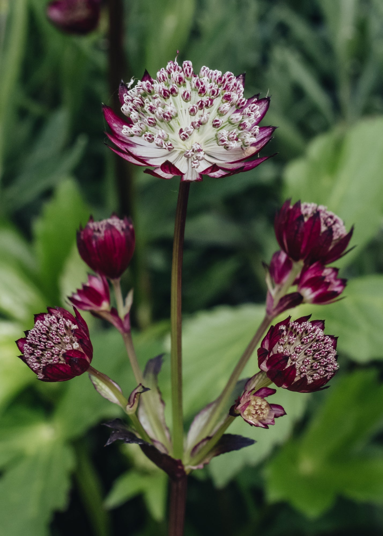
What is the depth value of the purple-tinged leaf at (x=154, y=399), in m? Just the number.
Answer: 0.159
